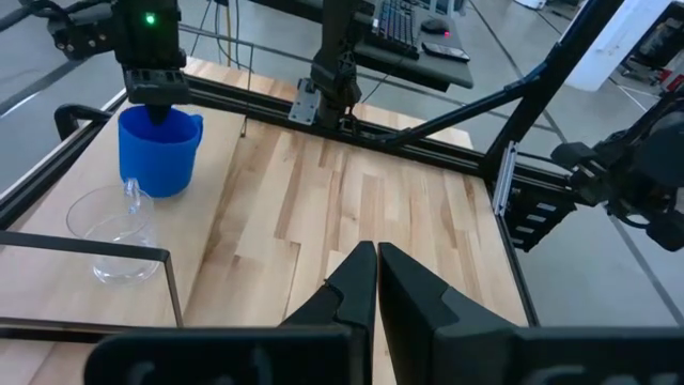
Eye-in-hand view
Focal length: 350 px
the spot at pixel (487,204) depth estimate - 71 cm
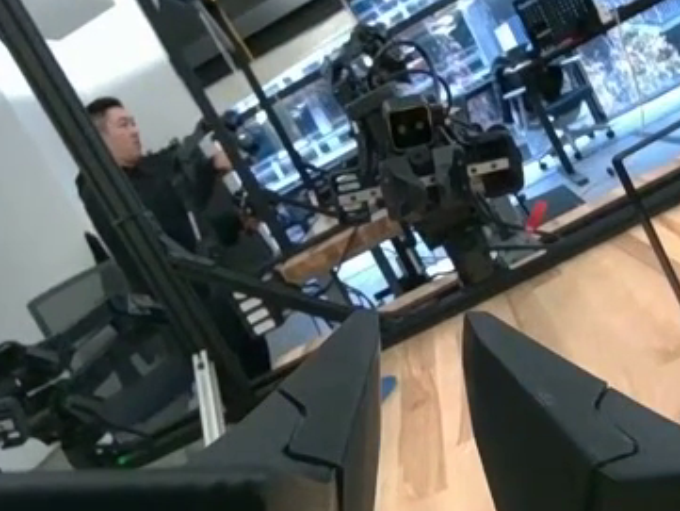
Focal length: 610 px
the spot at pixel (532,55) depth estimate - 397 cm
